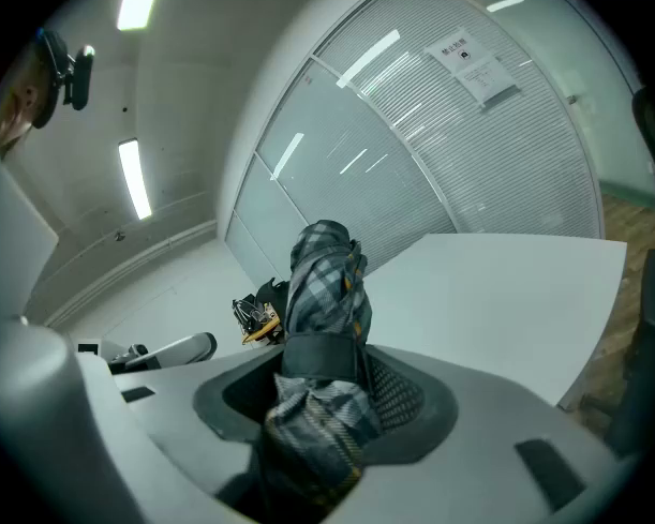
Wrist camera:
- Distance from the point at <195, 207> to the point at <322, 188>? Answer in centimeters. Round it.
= 229
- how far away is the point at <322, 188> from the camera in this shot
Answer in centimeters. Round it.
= 126
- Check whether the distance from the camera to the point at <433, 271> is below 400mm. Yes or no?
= no
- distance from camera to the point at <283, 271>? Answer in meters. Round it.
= 2.09
